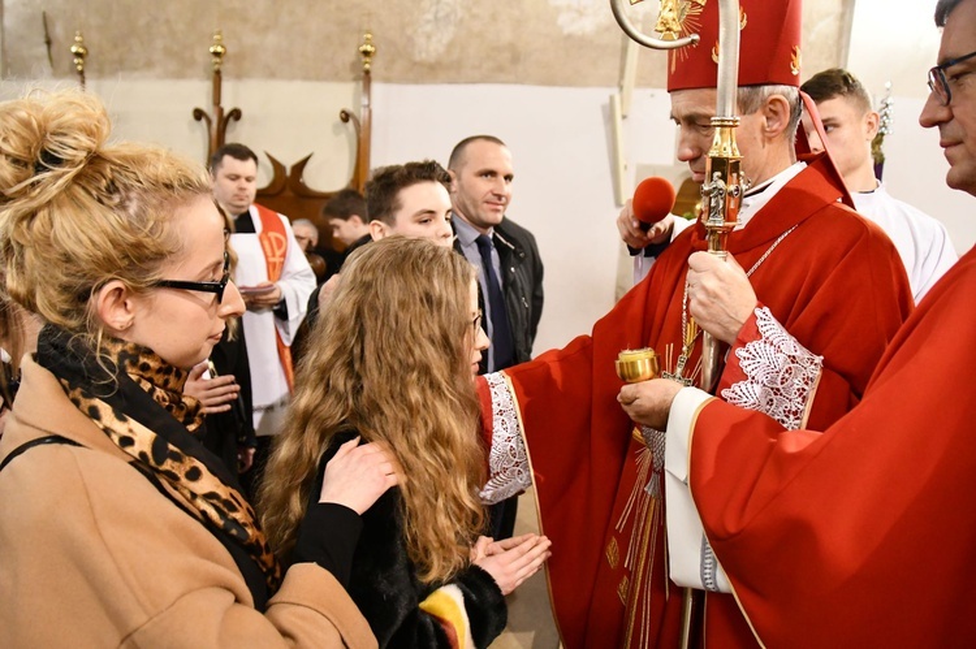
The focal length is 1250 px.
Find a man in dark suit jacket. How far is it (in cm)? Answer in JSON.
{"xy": [499, 264], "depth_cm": 301.5}
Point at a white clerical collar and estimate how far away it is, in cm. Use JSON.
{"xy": [765, 193], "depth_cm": 170.6}
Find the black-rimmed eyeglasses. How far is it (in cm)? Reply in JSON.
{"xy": [201, 285], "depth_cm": 135.6}
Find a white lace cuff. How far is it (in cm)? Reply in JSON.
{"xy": [505, 446], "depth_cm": 175.5}
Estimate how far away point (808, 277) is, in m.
1.603
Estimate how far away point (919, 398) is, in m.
1.307
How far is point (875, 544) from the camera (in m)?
1.319
